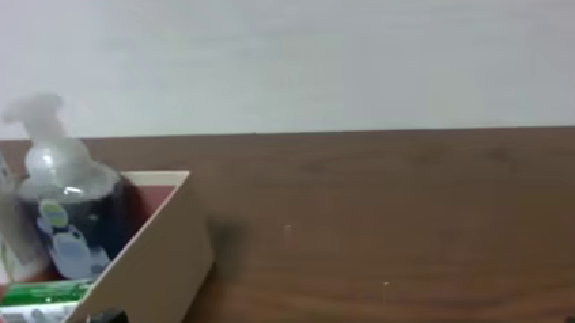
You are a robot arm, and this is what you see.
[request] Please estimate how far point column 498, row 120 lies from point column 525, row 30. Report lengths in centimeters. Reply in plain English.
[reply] Straight-line distance, point column 498, row 120 to point column 525, row 30: 11.5 centimeters.
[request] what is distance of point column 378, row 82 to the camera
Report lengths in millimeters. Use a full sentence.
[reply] From the lens, point column 378, row 82 is about 576 millimeters away.
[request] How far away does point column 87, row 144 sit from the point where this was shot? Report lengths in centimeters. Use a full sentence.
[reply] From the lens, point column 87, row 144 is about 70.7 centimeters away.
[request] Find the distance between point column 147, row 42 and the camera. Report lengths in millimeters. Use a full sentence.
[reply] The camera sees point column 147, row 42 at a depth of 637 millimeters.
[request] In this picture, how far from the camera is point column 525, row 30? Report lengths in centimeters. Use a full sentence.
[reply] Point column 525, row 30 sits 50.0 centimeters from the camera.
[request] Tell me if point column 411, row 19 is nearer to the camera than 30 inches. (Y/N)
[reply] Y.
